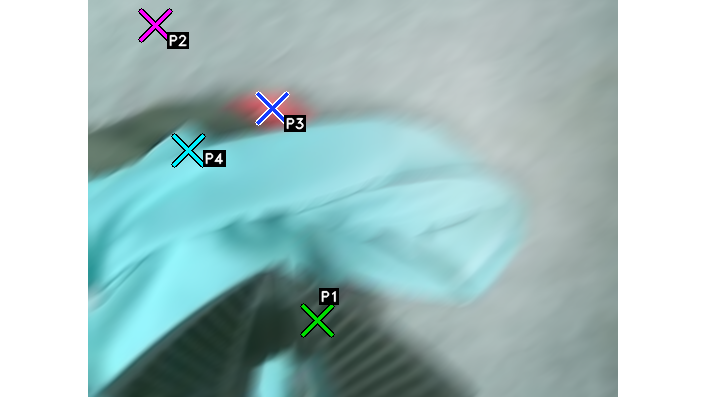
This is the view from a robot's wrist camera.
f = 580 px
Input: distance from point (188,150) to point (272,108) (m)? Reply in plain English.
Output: 0.059 m or so.
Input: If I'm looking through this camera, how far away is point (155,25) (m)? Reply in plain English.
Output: About 0.341 m.
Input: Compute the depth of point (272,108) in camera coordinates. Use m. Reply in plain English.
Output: Somewhere near 0.297 m.
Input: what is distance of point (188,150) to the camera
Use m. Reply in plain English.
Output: Close to 0.254 m.
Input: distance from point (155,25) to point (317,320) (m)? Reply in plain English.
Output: About 0.285 m.
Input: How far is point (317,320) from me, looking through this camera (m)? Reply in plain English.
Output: Close to 0.112 m.
